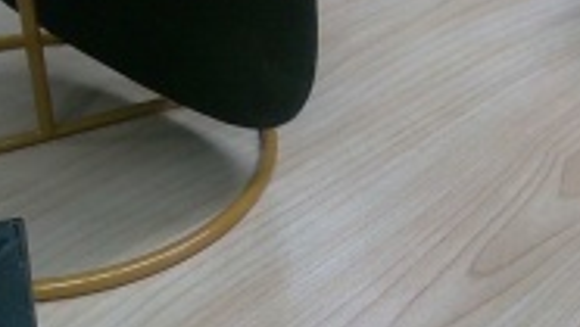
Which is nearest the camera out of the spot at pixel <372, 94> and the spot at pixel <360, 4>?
The spot at pixel <372, 94>.
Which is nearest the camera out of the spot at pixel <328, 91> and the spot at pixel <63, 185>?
The spot at pixel <63, 185>.
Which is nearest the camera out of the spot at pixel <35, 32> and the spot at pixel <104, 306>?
The spot at pixel <104, 306>.
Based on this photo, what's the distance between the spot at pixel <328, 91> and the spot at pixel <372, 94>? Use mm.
18 mm.
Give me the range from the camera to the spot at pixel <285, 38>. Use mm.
179 mm.
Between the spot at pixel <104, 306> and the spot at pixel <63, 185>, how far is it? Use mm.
58 mm.
